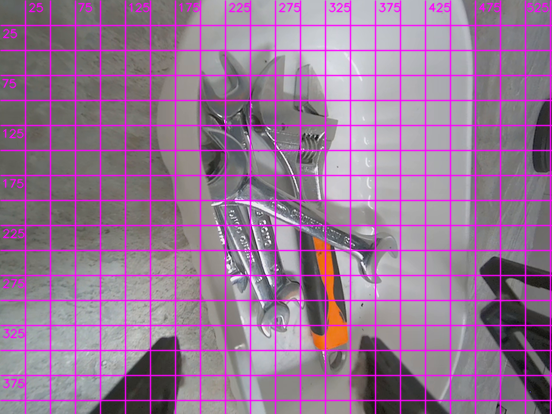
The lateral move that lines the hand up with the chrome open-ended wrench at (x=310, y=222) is 2.1 cm right.
